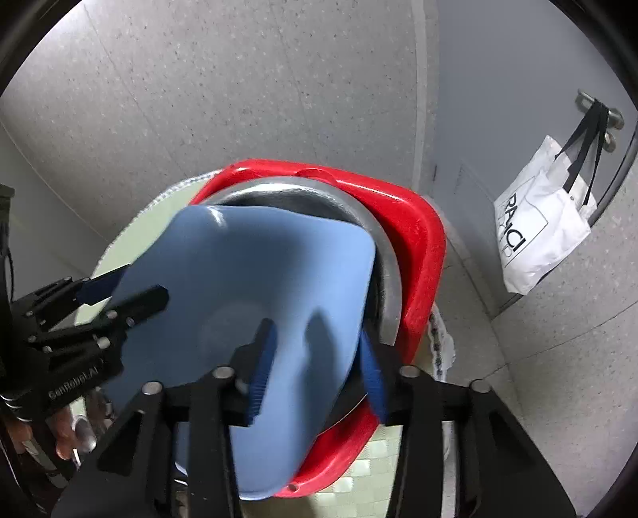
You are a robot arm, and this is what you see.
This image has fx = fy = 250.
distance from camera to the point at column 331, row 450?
3.6 inches
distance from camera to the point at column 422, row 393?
2.4 inches
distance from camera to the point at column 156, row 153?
32.8 inches
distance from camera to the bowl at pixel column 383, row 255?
5.5 inches
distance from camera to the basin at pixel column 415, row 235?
5.9 inches
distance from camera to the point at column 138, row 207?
40.2 inches
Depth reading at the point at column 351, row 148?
43.5 inches
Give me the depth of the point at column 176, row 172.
37.7 inches
